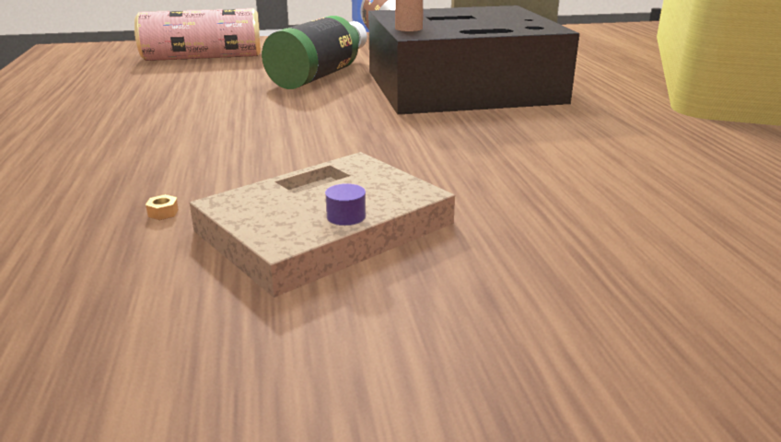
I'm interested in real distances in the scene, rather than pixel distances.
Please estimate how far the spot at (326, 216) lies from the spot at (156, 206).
about 4.4 inches
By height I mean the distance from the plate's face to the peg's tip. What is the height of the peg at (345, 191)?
about 0.6 inches
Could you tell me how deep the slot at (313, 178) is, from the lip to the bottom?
about 0.3 inches
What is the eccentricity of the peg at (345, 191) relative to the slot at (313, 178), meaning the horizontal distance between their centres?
about 2.2 inches
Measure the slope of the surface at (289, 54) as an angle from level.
about 90°
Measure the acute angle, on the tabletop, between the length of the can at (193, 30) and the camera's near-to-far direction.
about 79°
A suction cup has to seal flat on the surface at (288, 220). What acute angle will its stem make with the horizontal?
about 90°
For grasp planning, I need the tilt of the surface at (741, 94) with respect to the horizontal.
about 90°
